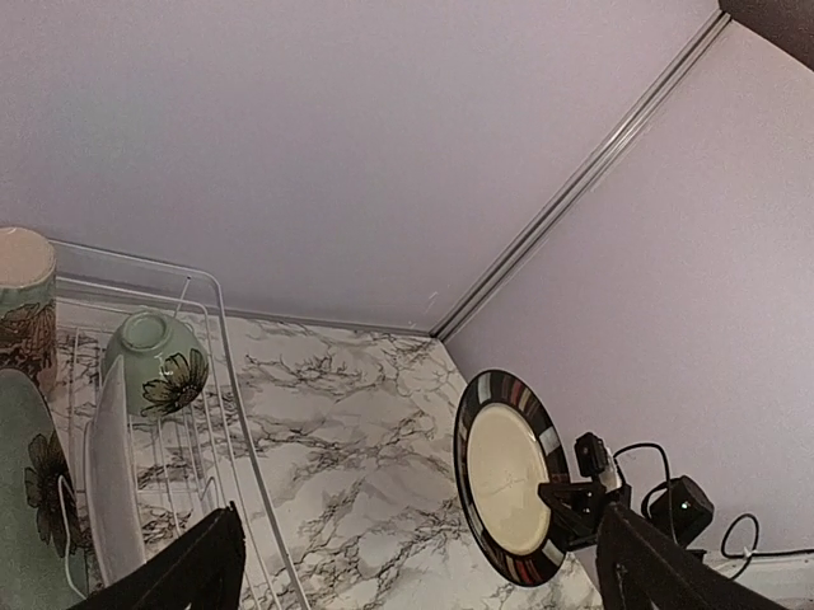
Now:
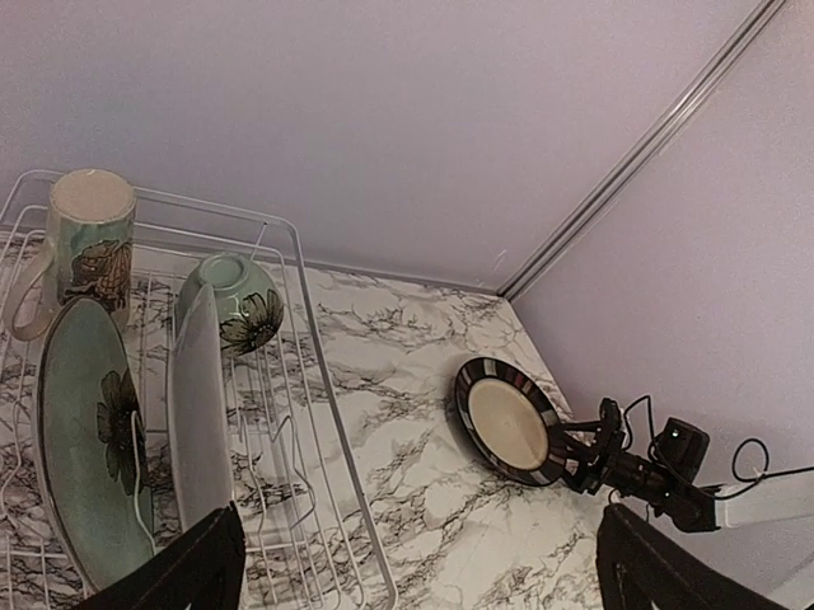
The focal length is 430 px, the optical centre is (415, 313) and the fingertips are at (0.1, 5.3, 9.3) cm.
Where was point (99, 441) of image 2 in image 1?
[29, 506]
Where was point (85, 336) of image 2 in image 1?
[10, 404]
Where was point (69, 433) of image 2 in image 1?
[1, 499]
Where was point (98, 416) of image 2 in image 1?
[26, 481]
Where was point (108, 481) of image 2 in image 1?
[40, 544]
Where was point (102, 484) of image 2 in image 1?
[35, 547]
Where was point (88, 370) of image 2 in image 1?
[14, 437]
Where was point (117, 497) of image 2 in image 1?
[50, 560]
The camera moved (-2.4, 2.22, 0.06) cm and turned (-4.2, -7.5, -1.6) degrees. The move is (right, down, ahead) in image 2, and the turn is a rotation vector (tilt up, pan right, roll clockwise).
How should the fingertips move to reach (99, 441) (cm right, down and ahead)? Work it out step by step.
In image 1: (29, 506)
Lens distortion: too large to triangulate
Depth ~ 23.3 cm
Right of the camera ~ -21.8 cm
Down from the camera ~ 8.8 cm
Offset = (right, down, depth) - fingertips = (-21.8, 8.8, 23.3) - (0.1, 5.3, 9.3) = (-21.9, 3.5, 14.0) cm
Between the fingers? no
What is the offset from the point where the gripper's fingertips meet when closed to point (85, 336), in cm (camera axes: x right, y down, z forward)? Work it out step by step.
In image 1: (10, 404)
Lens distortion: too large to triangulate
Depth ~ 21.8 cm
Right of the camera ~ -20.9 cm
Down from the camera ~ 1.4 cm
Offset = (right, down, depth) - fingertips = (-20.9, 1.4, 21.8) - (0.1, 5.3, 9.3) = (-21.0, -3.9, 12.5) cm
Between the fingers? no
